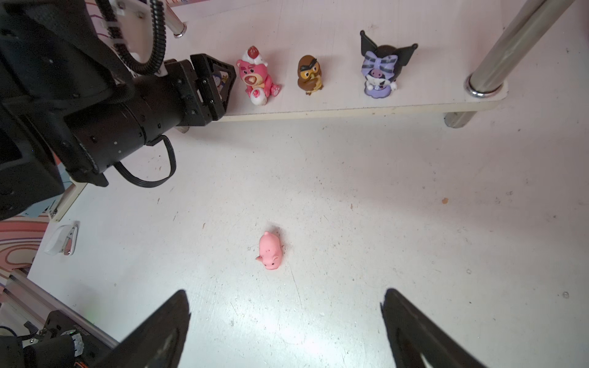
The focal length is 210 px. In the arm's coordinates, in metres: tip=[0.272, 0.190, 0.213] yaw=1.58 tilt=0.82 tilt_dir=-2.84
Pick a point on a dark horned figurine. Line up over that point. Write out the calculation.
Dark horned figurine: pixel (379, 69)
Going straight down, the gripper lands at: (329, 270)
Error right in the image ~ 0.072 m
Error up in the image ~ 0.184 m
Image right, in the arm's axes = (cos(yaw), sin(yaw)) = (cos(1.58), sin(1.58)) = (-0.009, 1.000)
Image up, in the arm's axes = (-sin(yaw), cos(yaw)) = (-1.000, -0.009)
Move = error right * image right + error up * image up = 0.072 * (-0.009, 1.000) + 0.184 * (-1.000, -0.009) = (-0.185, 0.070) m
Target = tip + move = (0.272, 0.190) + (-0.185, 0.070) = (0.087, 0.260) m
Distance to move = sqrt((-0.185)**2 + 0.070**2) = 0.198 m
Lined up before moving (within 0.02 m)? 0.198 >= 0.02, so no
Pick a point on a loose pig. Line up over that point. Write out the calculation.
Loose pig: pixel (270, 251)
Going straight down, the gripper lands at: (329, 270)
Error right in the image ~ -0.078 m
Error up in the image ~ 0.023 m
Image right, in the arm's axes = (cos(yaw), sin(yaw)) = (cos(1.58), sin(1.58)) = (-0.009, 1.000)
Image up, in the arm's axes = (-sin(yaw), cos(yaw)) = (-1.000, -0.009)
Move = error right * image right + error up * image up = -0.078 * (-0.009, 1.000) + 0.023 * (-1.000, -0.009) = (-0.022, -0.078) m
Target = tip + move = (0.272, 0.190) + (-0.022, -0.078) = (0.250, 0.112) m
Distance to move = sqrt((-0.022)**2 + (-0.078)**2) = 0.081 m
Lined up before moving (within 0.02 m)? 0.081 >= 0.02, so no
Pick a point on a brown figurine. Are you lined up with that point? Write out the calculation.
Brown figurine: pixel (309, 74)
Going straight down, the gripper lands at: (329, 270)
Error right in the image ~ 0.000 m
Error up in the image ~ 0.214 m
Image right, in the arm's axes = (cos(yaw), sin(yaw)) = (cos(1.58), sin(1.58)) = (-0.009, 1.000)
Image up, in the arm's axes = (-sin(yaw), cos(yaw)) = (-1.000, -0.009)
Move = error right * image right + error up * image up = 0.000 * (-0.009, 1.000) + 0.214 * (-1.000, -0.009) = (-0.214, -0.002) m
Target = tip + move = (0.272, 0.190) + (-0.214, -0.002) = (0.058, 0.188) m
Distance to move = sqrt((-0.214)**2 + (-0.002)**2) = 0.214 m
Lined up (within 0.02 m)? 0.214 >= 0.02, so no
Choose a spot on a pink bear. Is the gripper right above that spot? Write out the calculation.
Pink bear: pixel (256, 74)
Going straight down, the gripper lands at: (329, 270)
Error right in the image ~ -0.068 m
Error up in the image ~ 0.225 m
Image right, in the arm's axes = (cos(yaw), sin(yaw)) = (cos(1.58), sin(1.58)) = (-0.009, 1.000)
Image up, in the arm's axes = (-sin(yaw), cos(yaw)) = (-1.000, -0.009)
Move = error right * image right + error up * image up = -0.068 * (-0.009, 1.000) + 0.225 * (-1.000, -0.009) = (-0.224, -0.070) m
Target = tip + move = (0.272, 0.190) + (-0.224, -0.070) = (0.048, 0.120) m
Distance to move = sqrt((-0.224)**2 + (-0.070)**2) = 0.235 m
Lined up (within 0.02 m)? 0.235 >= 0.02, so no
